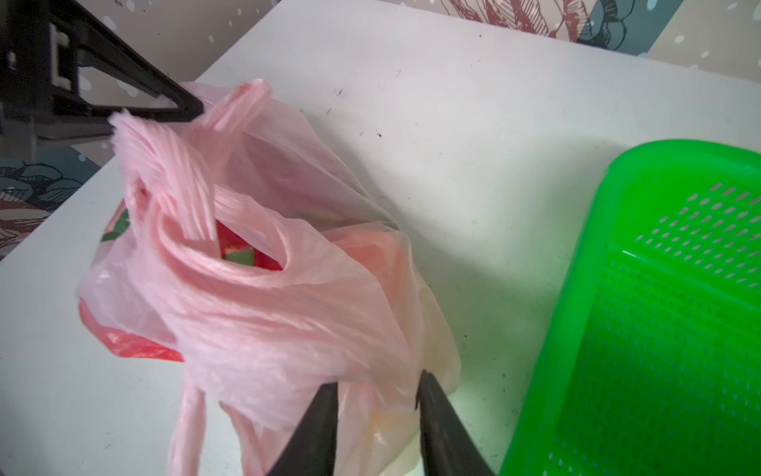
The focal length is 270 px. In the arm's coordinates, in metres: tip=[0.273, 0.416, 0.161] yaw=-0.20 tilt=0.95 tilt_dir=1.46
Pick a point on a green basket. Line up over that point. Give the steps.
Green basket: at (643, 400)
Going straight down, the gripper lands at: (398, 383)
Gap right in the image ≈ 0.186 m
Gap up in the image ≈ -0.011 m
Image right, in the arm's axes = (cos(yaw), sin(yaw)) = (cos(-0.20), sin(-0.20)) = (0.980, -0.199)
Image up, in the arm's axes = (-sin(yaw), cos(yaw)) = (0.199, 0.980)
Move = gap right × image right + gap up × image up = 0.186 × (0.980, -0.199) + (-0.011) × (0.199, 0.980) = (0.180, -0.048) m
Goal = tip + move = (0.273, 0.416) + (0.180, -0.048) = (0.453, 0.368) m
Distance to move = √(0.180² + (-0.048)²) = 0.186 m
Lined up before the move (within 0.02 m)? 0.186 ≥ 0.02, so no
